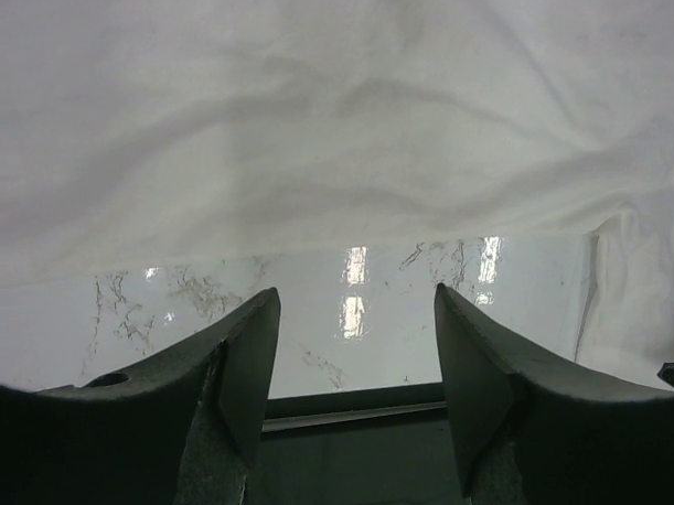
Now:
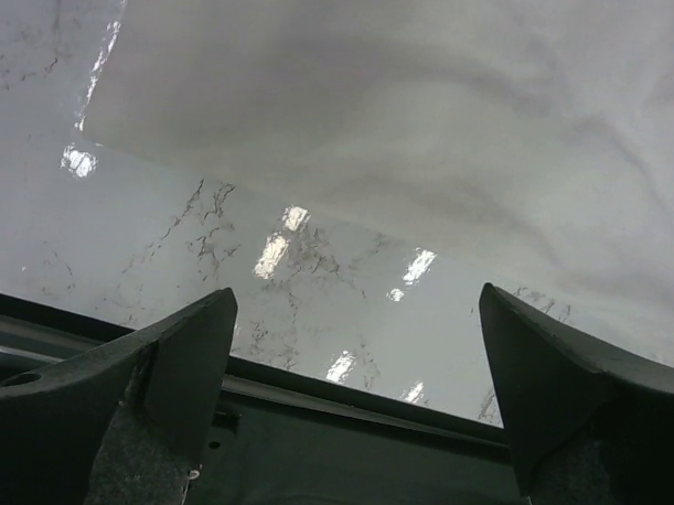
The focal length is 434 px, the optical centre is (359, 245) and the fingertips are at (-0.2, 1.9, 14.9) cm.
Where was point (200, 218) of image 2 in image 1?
[112, 310]
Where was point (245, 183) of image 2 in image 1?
[128, 269]
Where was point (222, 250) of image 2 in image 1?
[143, 326]
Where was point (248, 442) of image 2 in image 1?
[265, 474]
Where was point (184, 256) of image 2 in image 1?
[118, 342]
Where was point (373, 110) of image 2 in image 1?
[184, 171]
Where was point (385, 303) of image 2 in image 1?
[306, 309]
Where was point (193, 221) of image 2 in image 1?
[109, 314]
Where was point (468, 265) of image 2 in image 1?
[341, 248]
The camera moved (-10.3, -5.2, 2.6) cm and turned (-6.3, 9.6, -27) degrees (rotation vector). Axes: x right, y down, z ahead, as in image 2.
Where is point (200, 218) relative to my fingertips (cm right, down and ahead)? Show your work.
Match in image 1: (112, 310)
Lens distortion: small
Without the rotation = (112, 310) rotated by (6.3, -9.6, 27) degrees = (14, 116)
Parallax in x = 14 - 200 = -186 px
Pixels from centre = 14 - 359 = -345 px
Depth = (focal length * move right - pixels from centre * move ahead) / parallax = (434 * (-10.3) - (-345) * 2.6) / (-186) = (-4470.2 - (-897)) / (-186) = -3573.2 / (-186) = 19.2 cm
Right of the camera = (x - centre x) * depth / focal length = (200 - 359) * 19.2 / 434 = -7.0 cm
Down from the camera = (y - centre y) * depth / focal length = (218 - 245) * 19.2 / 434 = -1.2 cm
From the fingertips = (right, down, depth) - fingertips = (-7.0, -1.2, 19.2) - (-0.2, 1.9, 14.9) = (-6.8, -3.1, 4.3) cm
Is that point where the fingertips would close? no
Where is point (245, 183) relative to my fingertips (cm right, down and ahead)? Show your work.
Match in image 1: (128, 269)
Lens distortion: small
Without the rotation = (128, 269) rotated by (6.3, -9.6, 27) degrees = (51, 83)
Parallax in x = 51 - 245 = -194 px
Pixels from centre = 51 - 359 = -308 px
Depth = (focal length * move right - pixels from centre * move ahead) / parallax = (434 * (-10.3) - (-308) * 2.6) / (-194) = (-4470.2 - (-800.8)) / (-194) = -3669.4 / (-194) = 18.9 cm
Right of the camera = (x - centre x) * depth / focal length = (245 - 359) * 18.9 / 434 = -5.0 cm
Down from the camera = (y - centre y) * depth / focal length = (183 - 245) * 18.9 / 434 = -2.7 cm
From the fingertips = (right, down, depth) - fingertips = (-5.0, -2.7, 18.9) - (-0.2, 1.9, 14.9) = (-4.8, -4.6, 4.0) cm
Is that point where the fingertips would close? no
